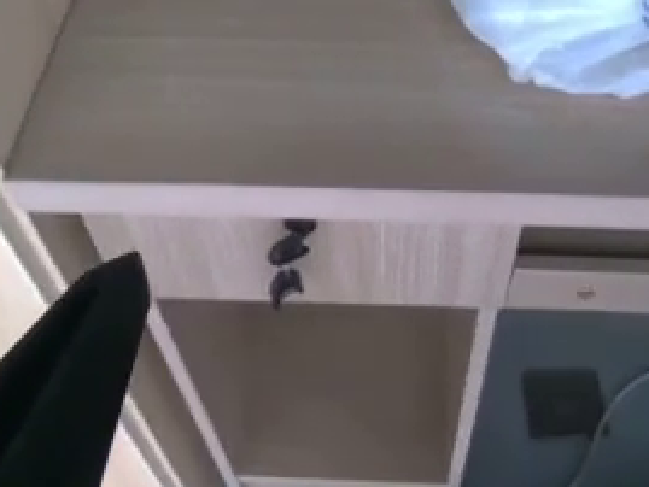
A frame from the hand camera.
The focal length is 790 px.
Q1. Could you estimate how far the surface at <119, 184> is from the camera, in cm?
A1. The depth is 49.2 centimeters.

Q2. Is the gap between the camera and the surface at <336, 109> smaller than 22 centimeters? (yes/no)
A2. No

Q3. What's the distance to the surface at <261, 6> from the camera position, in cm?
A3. Estimated at 59.5 centimeters.

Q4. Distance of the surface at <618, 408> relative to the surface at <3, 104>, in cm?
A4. Approximately 96.7 centimeters.

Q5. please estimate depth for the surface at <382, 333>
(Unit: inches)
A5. The surface at <382, 333> sits about 44.8 inches away.

